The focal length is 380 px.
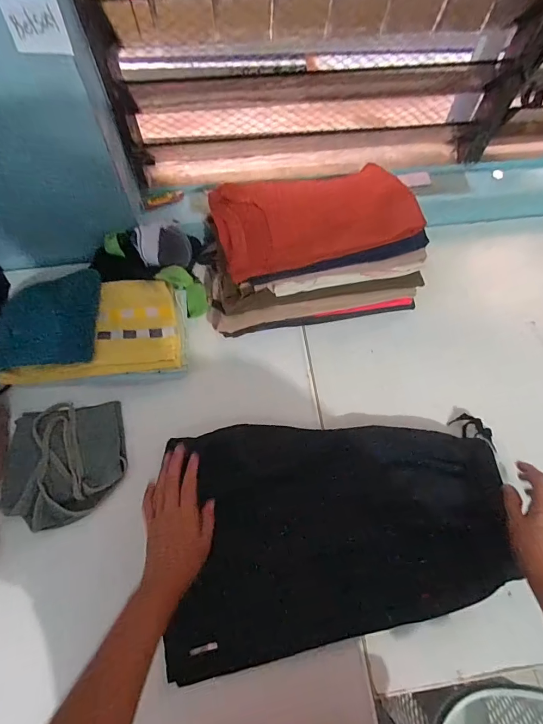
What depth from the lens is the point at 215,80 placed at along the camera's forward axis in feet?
1.96

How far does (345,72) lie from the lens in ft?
2.03

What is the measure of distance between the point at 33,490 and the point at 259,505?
1.026 feet

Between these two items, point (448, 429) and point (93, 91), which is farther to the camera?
point (448, 429)

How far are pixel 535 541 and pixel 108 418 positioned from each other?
1.866 ft

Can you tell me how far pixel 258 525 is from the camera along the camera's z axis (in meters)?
0.54

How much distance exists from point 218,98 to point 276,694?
84.3 cm

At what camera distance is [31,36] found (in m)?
0.39

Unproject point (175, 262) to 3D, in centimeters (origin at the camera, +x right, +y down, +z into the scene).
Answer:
(-15.6, -16.3, 62.1)

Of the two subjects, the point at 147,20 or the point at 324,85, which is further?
the point at 324,85

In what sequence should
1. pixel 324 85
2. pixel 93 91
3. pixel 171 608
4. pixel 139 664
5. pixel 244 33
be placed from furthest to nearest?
pixel 324 85
pixel 244 33
pixel 93 91
pixel 171 608
pixel 139 664

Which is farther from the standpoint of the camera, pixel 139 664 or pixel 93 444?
pixel 93 444

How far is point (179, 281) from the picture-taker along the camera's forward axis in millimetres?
616

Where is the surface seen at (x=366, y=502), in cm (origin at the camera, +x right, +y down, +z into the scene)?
(13.6, 20.0, 54.1)

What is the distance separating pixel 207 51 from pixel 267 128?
0.15 m

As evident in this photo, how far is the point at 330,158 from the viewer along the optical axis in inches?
28.43

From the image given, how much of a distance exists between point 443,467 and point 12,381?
638 mm

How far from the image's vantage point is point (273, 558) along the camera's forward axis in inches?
20.55

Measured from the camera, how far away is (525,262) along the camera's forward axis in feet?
2.26

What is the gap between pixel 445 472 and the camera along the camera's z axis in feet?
1.73

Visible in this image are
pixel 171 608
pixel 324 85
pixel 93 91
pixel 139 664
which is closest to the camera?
pixel 139 664

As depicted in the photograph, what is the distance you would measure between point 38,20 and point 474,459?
2.328 feet

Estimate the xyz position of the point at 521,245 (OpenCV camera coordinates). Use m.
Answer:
(0.457, -0.213, 0.696)
